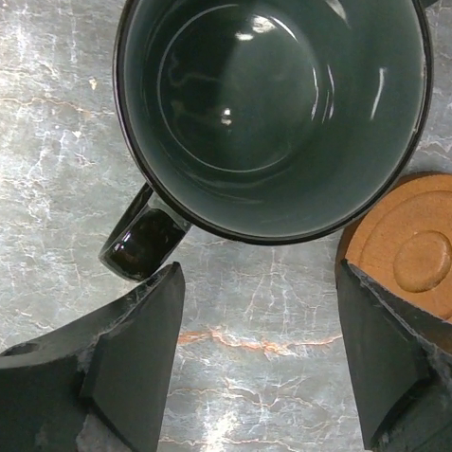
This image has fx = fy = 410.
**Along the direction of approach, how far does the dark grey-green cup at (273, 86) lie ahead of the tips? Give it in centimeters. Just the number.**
9.2

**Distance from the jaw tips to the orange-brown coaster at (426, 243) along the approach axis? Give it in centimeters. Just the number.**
6.6

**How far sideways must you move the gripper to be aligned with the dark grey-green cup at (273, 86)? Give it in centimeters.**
right 0.6

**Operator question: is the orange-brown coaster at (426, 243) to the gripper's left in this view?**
No

